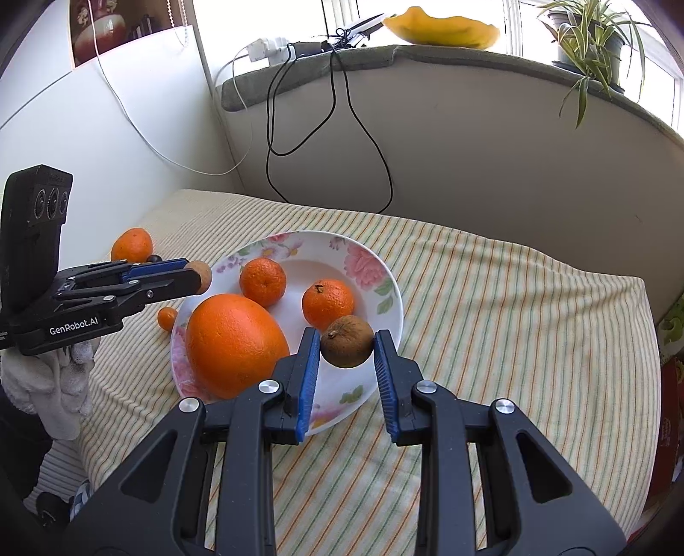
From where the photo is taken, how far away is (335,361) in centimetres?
11.8

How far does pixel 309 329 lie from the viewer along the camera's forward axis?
117mm

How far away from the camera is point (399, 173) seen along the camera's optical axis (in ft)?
1.43

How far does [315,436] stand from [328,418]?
0.112ft

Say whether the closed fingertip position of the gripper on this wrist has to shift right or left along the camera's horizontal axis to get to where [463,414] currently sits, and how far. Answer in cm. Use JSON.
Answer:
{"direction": "right", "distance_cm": 3.6}

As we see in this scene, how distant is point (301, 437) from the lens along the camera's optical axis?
0.07 meters

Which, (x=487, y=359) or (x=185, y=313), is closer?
(x=487, y=359)

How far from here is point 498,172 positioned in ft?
1.12

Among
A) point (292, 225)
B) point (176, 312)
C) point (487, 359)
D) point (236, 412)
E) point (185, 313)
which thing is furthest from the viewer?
point (292, 225)

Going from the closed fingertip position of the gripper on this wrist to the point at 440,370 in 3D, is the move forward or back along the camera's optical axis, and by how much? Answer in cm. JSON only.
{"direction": "forward", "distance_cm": 3.2}

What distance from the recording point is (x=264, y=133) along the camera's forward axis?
0.50 metres

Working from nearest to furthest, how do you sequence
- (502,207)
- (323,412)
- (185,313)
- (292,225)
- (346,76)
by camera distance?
1. (323,412)
2. (185,313)
3. (292,225)
4. (346,76)
5. (502,207)

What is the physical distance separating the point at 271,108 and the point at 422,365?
0.51 meters

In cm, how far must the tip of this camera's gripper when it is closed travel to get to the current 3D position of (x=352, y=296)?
5.9

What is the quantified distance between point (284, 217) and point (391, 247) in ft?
0.47

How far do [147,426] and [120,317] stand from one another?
0.398ft

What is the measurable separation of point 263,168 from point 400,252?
0.47 metres

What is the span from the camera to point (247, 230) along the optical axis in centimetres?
31.3

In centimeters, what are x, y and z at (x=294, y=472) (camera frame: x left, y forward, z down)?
(3.0, 12.3, 12.3)

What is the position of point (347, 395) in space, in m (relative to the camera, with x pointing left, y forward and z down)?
(-0.002, 0.134, 0.070)

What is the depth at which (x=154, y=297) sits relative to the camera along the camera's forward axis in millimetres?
132

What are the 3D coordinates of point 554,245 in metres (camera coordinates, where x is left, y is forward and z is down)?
(-0.378, 0.359, -0.044)

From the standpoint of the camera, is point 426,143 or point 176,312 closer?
point 176,312

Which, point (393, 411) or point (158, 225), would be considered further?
point (158, 225)

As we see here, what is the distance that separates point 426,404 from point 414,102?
40.3cm

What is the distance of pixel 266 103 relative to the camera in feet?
1.36

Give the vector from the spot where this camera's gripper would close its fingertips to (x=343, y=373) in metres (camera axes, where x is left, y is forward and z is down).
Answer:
(0.001, 0.026, 0.028)
